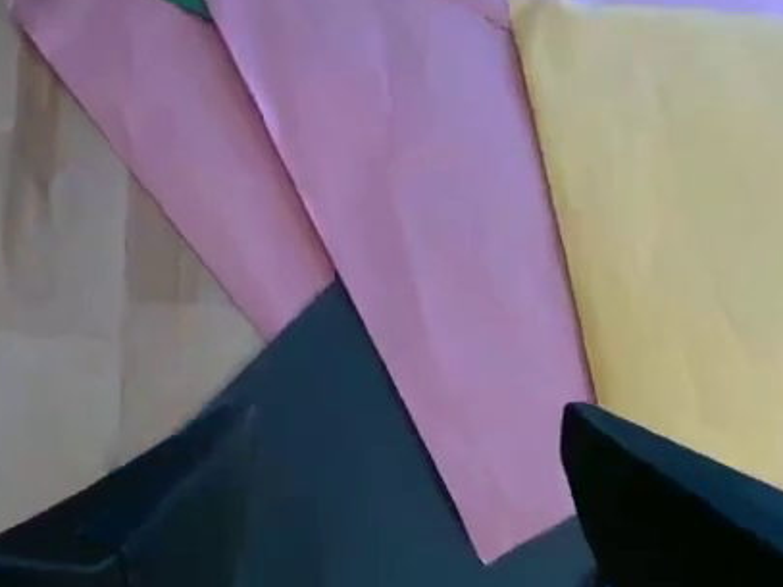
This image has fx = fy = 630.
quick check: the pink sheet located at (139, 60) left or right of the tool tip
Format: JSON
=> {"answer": "left"}
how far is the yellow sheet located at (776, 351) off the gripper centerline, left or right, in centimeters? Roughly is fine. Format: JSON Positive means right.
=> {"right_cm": 18}
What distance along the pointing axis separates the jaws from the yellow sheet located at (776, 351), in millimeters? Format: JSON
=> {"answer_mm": 168}
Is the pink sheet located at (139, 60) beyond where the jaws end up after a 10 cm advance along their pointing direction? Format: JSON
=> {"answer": true}
